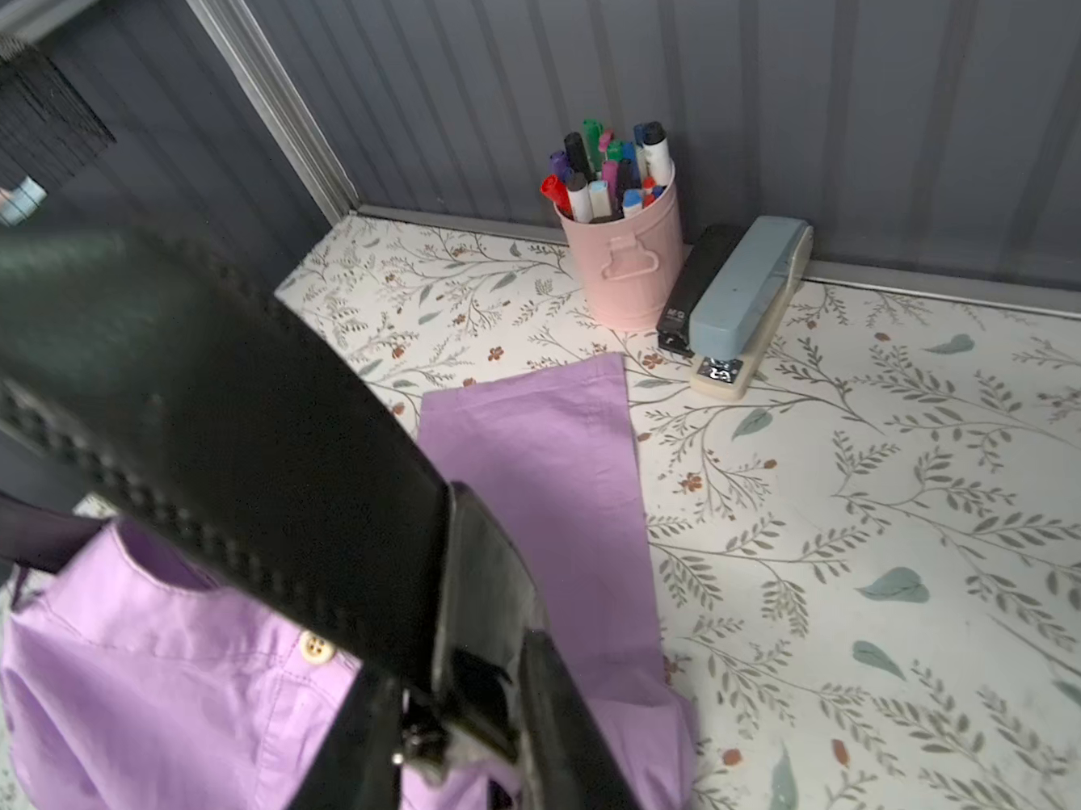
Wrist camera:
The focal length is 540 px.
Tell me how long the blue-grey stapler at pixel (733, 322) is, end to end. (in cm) Roughly 14cm.
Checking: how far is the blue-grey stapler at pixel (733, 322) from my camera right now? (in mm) About 367mm.
